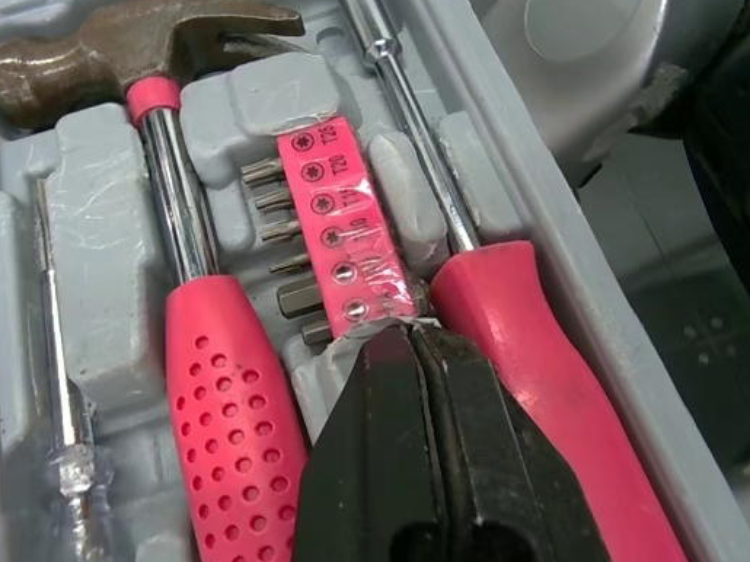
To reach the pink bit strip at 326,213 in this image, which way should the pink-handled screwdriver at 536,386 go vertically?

Up

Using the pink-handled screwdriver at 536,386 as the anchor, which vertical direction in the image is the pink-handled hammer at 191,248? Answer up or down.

Up

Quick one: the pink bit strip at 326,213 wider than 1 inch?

No

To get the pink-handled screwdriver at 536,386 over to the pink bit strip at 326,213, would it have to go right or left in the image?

Left

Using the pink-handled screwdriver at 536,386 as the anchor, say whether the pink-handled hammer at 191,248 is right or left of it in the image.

Left

